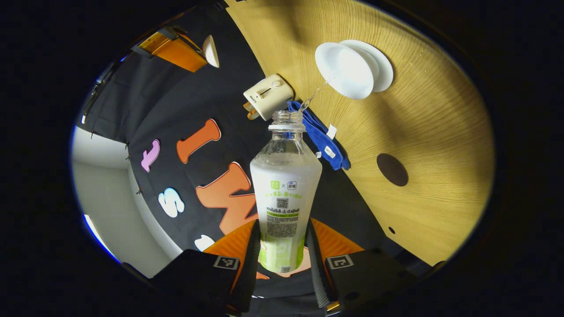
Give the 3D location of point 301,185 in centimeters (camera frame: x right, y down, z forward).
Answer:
(1.3, 1.7, 8.8)

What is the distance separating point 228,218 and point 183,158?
1.280 feet

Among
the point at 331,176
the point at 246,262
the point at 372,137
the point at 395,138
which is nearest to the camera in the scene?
the point at 246,262

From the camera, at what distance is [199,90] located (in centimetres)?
50.8

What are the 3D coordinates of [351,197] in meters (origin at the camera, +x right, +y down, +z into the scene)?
(0.271, 0.158, 0.474)

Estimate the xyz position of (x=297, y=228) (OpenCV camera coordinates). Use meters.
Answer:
(0.014, 0.062, 0.101)

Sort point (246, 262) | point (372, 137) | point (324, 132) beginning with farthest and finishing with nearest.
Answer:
point (324, 132) → point (372, 137) → point (246, 262)

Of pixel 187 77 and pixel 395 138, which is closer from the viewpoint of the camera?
pixel 395 138

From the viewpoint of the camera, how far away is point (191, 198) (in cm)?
54.1

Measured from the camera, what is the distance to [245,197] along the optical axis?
0.51m

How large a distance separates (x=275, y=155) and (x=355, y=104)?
7.59 inches

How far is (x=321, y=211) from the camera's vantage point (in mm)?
477

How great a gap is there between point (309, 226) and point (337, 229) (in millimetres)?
451

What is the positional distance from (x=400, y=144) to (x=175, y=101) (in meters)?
0.84

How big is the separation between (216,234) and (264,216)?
0.58 metres

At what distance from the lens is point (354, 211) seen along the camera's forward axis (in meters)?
0.46

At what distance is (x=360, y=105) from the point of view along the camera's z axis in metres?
0.18

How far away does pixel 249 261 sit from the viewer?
69mm

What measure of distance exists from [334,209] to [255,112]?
1.612 ft

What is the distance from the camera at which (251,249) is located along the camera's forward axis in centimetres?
8.4

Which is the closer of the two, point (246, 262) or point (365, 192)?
point (246, 262)

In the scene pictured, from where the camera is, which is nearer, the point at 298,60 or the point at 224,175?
the point at 298,60

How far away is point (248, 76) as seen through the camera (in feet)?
1.81
